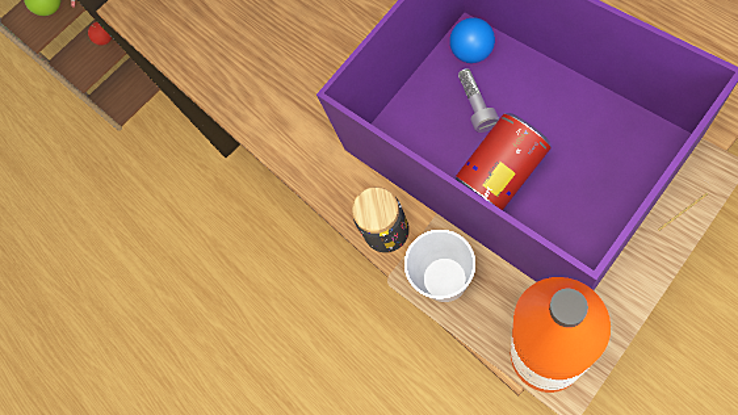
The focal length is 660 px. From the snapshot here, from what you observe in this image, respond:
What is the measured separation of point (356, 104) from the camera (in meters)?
0.923

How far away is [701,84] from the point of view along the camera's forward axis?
80.2 cm

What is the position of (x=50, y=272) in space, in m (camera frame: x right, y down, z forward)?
(-0.849, 0.172, 1.764)

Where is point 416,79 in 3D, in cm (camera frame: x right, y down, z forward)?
(7.4, -19.7, 100.8)

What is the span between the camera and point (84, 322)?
1696 mm

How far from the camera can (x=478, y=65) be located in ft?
3.272

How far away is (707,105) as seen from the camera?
83.0 centimetres

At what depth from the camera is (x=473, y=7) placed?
1.003 m

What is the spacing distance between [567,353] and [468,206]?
9.63 inches

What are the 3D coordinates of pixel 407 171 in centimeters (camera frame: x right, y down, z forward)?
(5.0, -4.7, 84.8)

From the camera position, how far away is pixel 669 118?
2.979 feet

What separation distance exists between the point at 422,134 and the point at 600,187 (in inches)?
10.23

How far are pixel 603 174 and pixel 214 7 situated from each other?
703mm

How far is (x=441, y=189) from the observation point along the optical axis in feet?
2.659

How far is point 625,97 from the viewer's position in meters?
0.935

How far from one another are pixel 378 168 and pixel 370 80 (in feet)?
0.411
